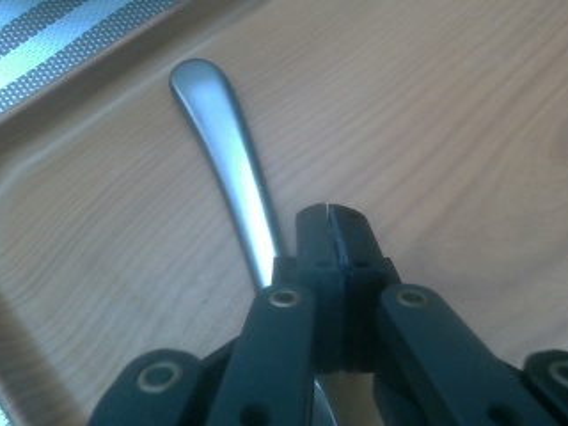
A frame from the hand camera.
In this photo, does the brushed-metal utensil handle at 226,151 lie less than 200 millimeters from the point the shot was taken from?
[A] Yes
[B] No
[A] Yes
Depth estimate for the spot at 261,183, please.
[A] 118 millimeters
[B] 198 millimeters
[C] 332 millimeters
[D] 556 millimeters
[A] 118 millimeters
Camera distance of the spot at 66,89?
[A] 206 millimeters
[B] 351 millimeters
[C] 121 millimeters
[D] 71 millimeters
[C] 121 millimeters
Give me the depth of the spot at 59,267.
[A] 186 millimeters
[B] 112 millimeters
[B] 112 millimeters
